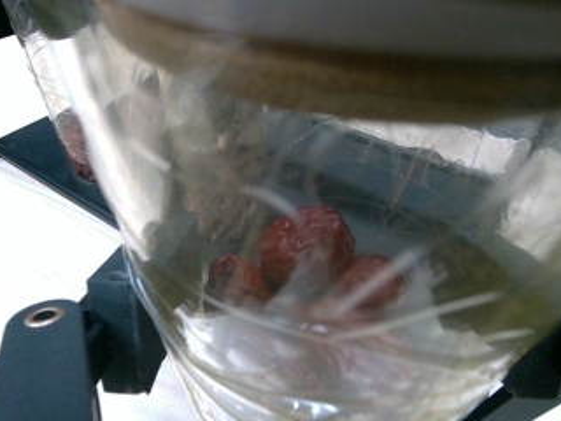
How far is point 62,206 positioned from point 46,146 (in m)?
0.06

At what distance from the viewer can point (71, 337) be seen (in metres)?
0.06

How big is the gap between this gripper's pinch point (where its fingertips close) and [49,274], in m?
0.20

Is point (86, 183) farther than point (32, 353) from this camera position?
Yes

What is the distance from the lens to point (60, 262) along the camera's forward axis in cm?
24.4

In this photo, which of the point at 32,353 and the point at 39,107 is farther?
the point at 39,107

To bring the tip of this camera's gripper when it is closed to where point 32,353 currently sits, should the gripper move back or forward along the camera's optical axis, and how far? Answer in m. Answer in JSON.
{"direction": "back", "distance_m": 0.058}

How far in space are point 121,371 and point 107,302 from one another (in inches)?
0.54

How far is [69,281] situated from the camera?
0.770ft

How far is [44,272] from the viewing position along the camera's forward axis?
0.780 ft

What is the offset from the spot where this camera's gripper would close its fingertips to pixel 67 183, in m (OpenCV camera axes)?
(-0.166, -0.027, 0.168)

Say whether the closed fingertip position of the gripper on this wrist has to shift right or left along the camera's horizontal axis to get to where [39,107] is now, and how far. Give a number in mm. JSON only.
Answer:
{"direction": "left", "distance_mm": 246}

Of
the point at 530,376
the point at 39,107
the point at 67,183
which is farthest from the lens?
the point at 39,107

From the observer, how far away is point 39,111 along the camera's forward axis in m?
0.37

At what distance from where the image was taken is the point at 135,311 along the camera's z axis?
2.77 inches

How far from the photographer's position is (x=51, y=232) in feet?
0.86

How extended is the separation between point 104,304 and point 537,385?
0.273ft

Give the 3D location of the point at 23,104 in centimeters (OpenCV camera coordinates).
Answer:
(-25.6, -10.6, 37.4)

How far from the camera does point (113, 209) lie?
254 millimetres

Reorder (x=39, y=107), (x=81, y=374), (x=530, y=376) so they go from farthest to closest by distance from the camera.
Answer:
(x=39, y=107) > (x=530, y=376) > (x=81, y=374)

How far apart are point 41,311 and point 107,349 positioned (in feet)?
0.05

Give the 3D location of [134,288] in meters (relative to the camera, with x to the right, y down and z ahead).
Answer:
(-0.027, 0.015, 0.071)

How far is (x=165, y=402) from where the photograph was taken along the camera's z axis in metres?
0.19

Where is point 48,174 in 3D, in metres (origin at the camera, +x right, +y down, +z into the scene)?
(-0.175, -0.027, 0.285)

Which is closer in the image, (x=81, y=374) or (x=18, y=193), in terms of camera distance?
(x=81, y=374)

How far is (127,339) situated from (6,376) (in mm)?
22
